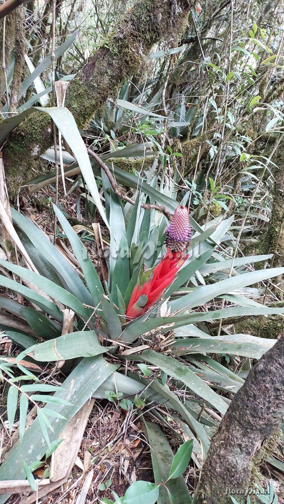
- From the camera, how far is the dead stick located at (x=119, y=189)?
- Approximately 1291 mm.
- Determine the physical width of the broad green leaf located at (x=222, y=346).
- Approximately 56 mm.
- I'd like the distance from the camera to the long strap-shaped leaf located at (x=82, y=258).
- Approximately 1114 mm.
